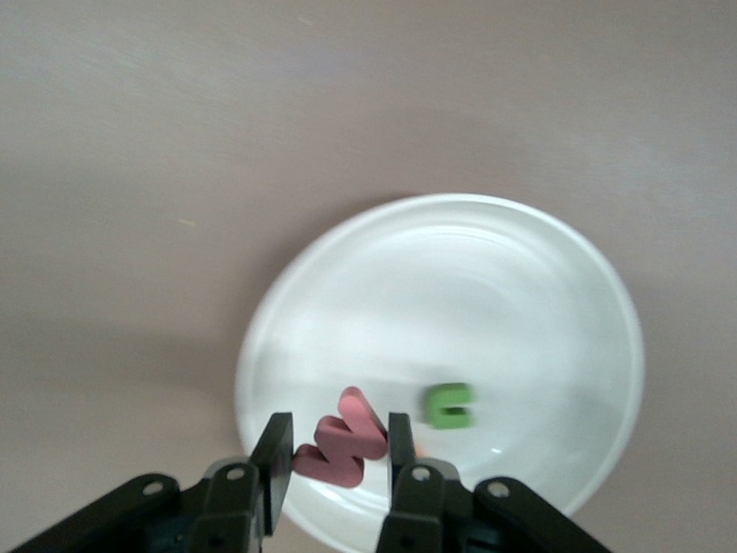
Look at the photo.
From where the picture was taken, the spot at column 336, row 283 is about 21.6 centimeters away.
Seen from the camera, the spot at column 661, row 242 lies further off than the spot at column 209, row 482 by about 11.9 centimeters.
The camera's distance to the spot at column 179, row 222 comes out to 21.3 centimeters.
From the viewpoint of this photo, the spot at column 159, row 157 is 20.6 centimeters away.
